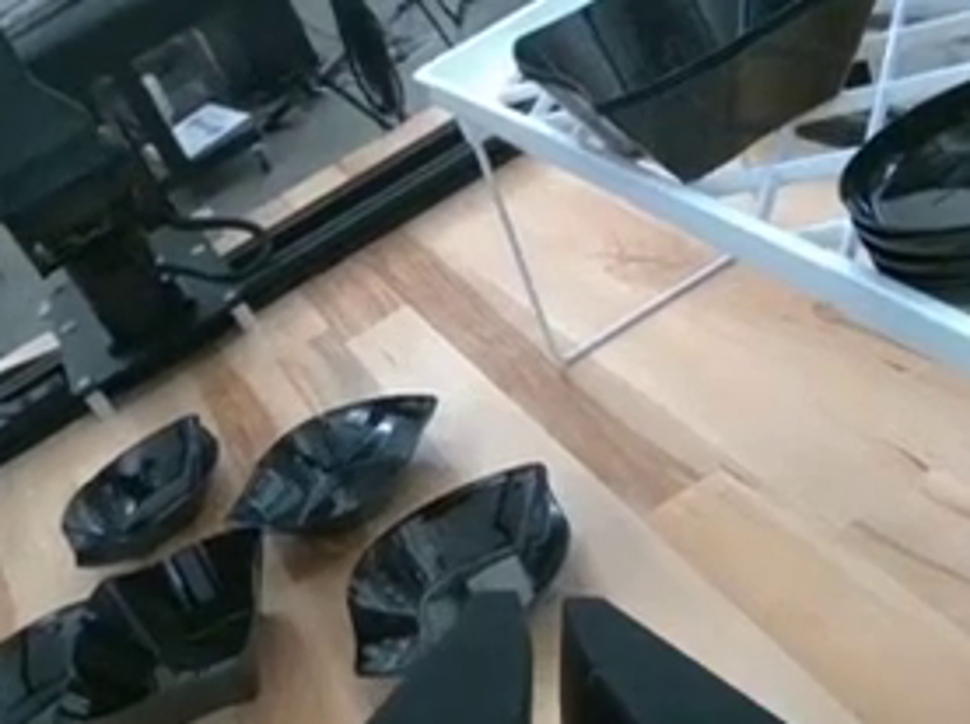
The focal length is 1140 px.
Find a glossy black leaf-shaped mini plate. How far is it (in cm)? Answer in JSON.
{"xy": [477, 543], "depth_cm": 43.4}
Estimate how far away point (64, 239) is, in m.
0.694
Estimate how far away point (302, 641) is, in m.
0.462
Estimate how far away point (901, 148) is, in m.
0.240
